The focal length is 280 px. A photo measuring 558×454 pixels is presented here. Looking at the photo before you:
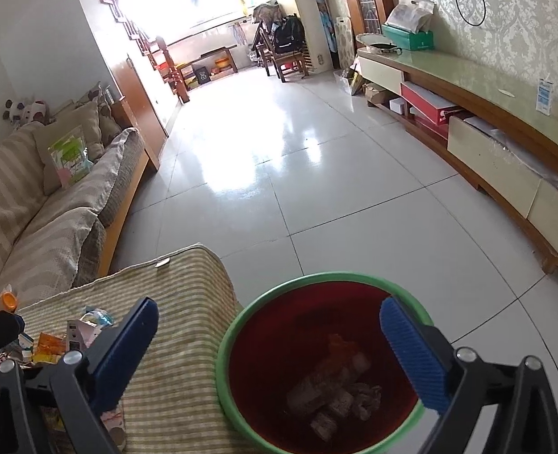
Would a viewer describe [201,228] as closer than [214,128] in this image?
Yes

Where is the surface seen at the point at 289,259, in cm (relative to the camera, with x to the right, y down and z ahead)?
(3.6, 11.1, 94.4)

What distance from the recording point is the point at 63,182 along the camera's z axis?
1100 millimetres

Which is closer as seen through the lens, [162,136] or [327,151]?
[327,151]

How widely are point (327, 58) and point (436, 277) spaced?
2.616 metres

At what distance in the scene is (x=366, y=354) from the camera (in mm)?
391

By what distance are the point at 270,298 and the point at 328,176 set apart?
964mm

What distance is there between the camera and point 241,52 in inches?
147.10

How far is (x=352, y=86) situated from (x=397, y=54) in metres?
0.690

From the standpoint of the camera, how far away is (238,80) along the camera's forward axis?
3257 mm

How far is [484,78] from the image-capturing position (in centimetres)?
76.0

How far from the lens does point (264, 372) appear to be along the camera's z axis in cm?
35.0

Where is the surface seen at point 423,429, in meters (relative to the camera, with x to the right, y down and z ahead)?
(0.347, 0.482, 0.452)

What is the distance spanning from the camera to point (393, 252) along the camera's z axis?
84.4 centimetres

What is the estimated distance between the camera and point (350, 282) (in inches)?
13.56

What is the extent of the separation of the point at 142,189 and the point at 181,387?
168.5 cm

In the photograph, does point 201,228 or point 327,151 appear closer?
point 201,228
